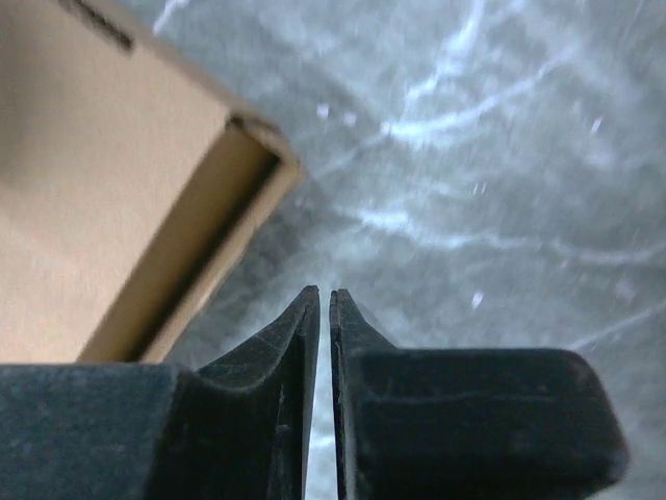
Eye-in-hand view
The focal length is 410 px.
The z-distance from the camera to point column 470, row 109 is 14.7 cm.
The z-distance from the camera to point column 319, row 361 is 17.2 cm.
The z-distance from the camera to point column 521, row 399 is 3.1 cm.
